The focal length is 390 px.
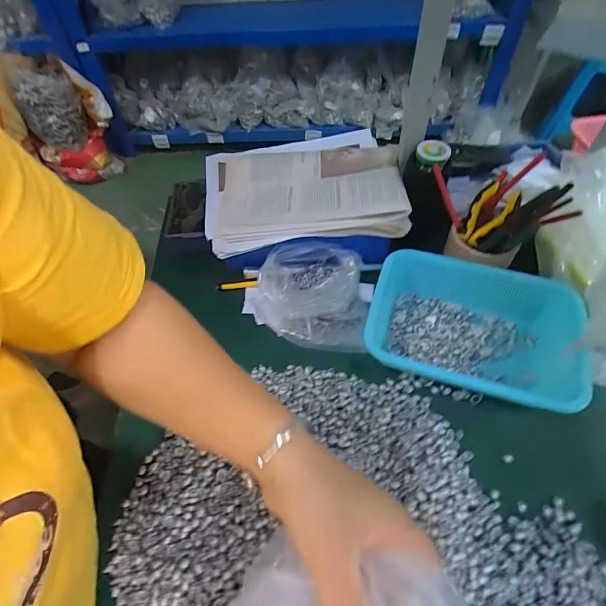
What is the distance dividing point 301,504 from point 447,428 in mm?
328

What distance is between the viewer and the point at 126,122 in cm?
242.3

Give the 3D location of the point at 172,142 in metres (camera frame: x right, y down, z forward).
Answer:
(-0.810, -0.999, 2.401)

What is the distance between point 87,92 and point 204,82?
0.65 metres

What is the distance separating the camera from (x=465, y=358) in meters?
0.54

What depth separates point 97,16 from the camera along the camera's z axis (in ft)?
7.27

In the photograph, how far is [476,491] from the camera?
44.7 cm

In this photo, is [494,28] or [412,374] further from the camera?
[494,28]

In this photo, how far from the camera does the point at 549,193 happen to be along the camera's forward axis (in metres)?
0.51

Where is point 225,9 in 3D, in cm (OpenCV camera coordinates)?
(-45.9, -174.9, 230.2)

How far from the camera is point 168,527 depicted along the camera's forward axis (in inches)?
16.33

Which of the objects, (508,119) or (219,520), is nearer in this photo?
(219,520)

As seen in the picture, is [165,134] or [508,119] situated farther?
[165,134]

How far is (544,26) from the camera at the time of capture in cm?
137.0

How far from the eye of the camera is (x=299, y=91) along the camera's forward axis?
218.2 cm

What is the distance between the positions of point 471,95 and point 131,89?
1.96 metres

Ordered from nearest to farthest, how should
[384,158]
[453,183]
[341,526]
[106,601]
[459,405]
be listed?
[341,526], [106,601], [459,405], [384,158], [453,183]

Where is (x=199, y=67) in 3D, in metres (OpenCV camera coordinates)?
(-0.614, -1.396, 2.292)

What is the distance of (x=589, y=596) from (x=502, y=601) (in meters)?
0.09

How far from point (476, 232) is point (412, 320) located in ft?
0.51

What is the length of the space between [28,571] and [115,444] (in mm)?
330

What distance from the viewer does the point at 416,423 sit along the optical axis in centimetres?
48.3

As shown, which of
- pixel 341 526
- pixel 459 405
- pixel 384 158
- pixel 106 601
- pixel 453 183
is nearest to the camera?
pixel 341 526
